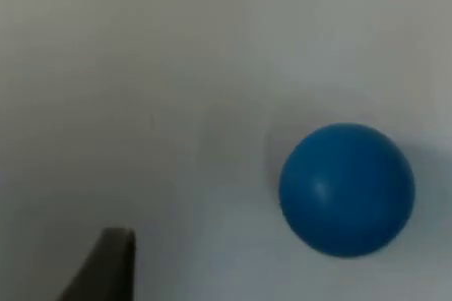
i wonder if the blue ball located at (x=346, y=178) is wider than 24 millimetres
Yes

What's the camera's distance to the blue ball located at (x=346, y=178) (millimetres)?
196

